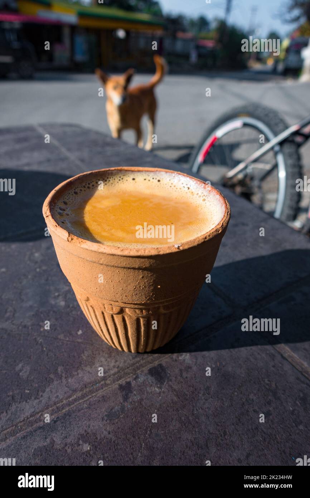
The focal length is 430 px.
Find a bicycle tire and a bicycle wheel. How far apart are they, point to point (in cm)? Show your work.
Bicycle tire: pixel (284, 147), depth ~ 166.8 cm
Bicycle wheel: pixel (259, 173), depth ~ 189.1 cm
Gap in the image plane ~ 7.7 cm
Depth gap = 189.1 - 166.8 = 22.3 cm
Distance = sqrt(gap in the image plane**2 + depth gap**2) = sqrt(7.7**2 + 22.3**2) = 23.6 cm
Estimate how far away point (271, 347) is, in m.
0.881
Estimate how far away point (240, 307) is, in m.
0.982
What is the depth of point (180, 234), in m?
0.738
